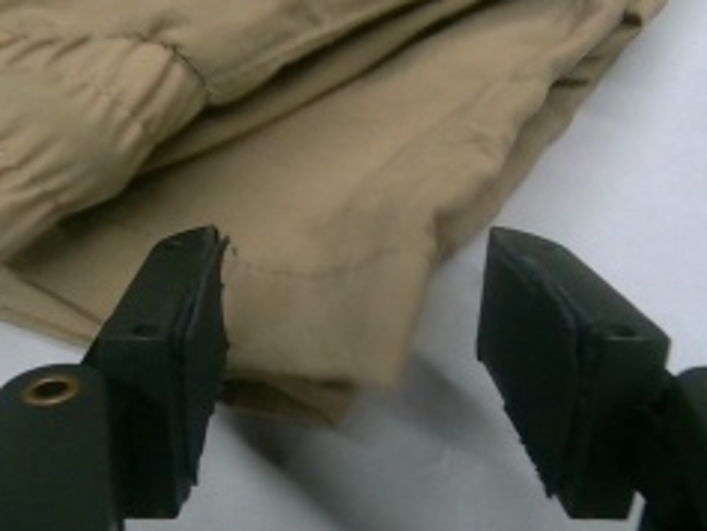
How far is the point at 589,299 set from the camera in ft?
0.248

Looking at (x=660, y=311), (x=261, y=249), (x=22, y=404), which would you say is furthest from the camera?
(x=660, y=311)

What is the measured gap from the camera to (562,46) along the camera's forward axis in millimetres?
130

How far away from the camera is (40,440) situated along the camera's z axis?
56mm

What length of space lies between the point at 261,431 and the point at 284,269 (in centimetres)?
2.7

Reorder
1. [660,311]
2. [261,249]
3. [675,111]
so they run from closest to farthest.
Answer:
[261,249] → [660,311] → [675,111]

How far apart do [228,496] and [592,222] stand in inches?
3.55

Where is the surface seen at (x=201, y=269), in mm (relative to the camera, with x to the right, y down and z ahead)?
(-19, 1, 81)

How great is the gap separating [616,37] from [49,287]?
0.432ft

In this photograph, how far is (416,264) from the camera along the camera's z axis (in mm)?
90

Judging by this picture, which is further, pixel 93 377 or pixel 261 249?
pixel 261 249

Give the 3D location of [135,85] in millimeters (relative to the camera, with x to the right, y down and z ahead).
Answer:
(-34, -28, 99)

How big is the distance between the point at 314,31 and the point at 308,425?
73 mm

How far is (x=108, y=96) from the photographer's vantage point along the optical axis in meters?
0.096

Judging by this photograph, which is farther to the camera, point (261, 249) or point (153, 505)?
point (261, 249)

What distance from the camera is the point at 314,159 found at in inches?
4.97

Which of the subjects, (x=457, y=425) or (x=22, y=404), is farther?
(x=457, y=425)

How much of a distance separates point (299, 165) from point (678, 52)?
4.29 inches

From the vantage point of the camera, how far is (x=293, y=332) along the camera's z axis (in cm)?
9.2

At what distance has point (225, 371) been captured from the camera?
92 millimetres

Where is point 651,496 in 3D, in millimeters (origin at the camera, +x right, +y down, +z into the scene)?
(31, 24, 71)

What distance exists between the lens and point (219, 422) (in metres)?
0.104
